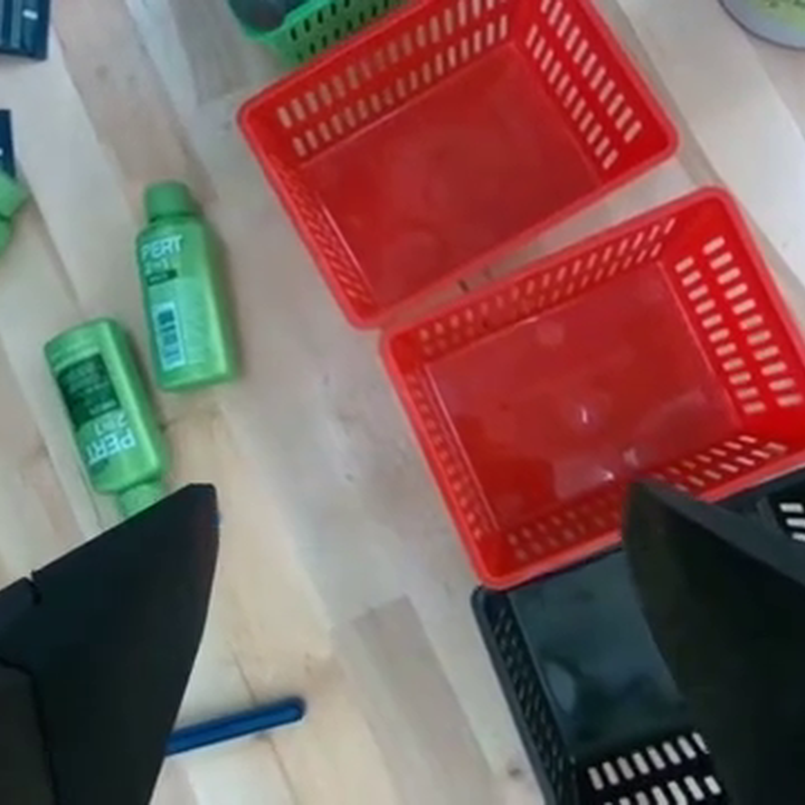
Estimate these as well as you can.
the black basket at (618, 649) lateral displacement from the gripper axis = 10 cm right.
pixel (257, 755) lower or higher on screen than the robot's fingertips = Lower.
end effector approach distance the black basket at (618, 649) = 17 cm.
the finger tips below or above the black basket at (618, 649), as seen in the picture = Above.
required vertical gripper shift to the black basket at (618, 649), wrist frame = 17 cm down.
